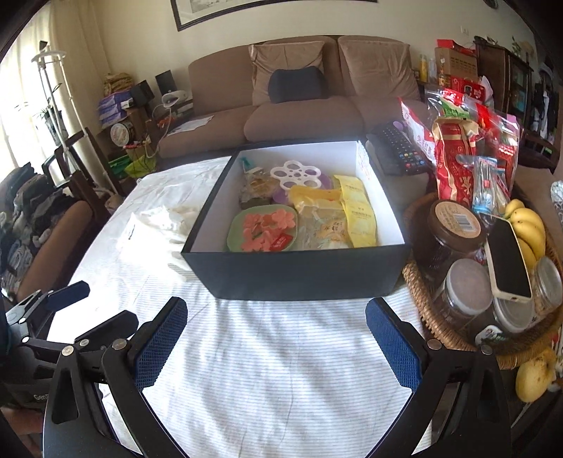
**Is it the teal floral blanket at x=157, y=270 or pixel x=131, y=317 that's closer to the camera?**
Not in this picture.

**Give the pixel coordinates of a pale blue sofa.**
Can't see any pale blue sofa.

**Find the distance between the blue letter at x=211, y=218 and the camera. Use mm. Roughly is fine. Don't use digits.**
Not in frame.

